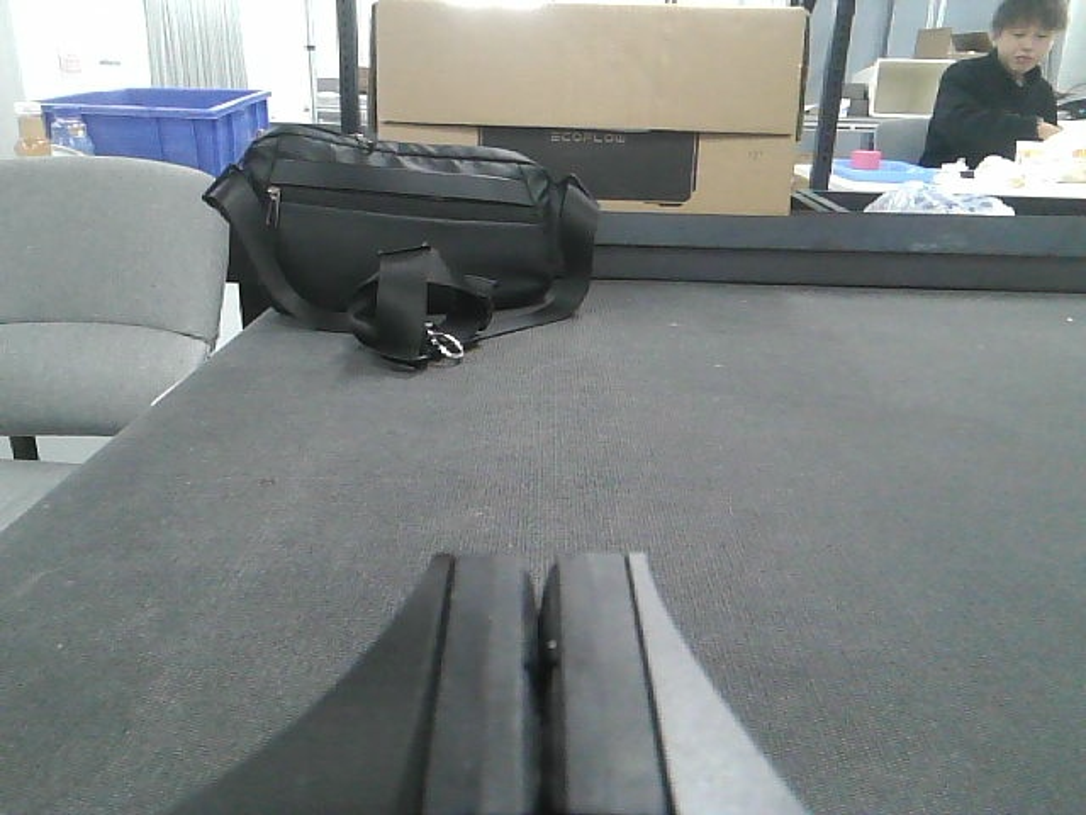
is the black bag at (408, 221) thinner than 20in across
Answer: yep
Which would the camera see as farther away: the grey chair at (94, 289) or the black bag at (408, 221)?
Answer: grey chair
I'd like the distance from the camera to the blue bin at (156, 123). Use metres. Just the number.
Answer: 1.370
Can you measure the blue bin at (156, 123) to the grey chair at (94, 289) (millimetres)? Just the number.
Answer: 366
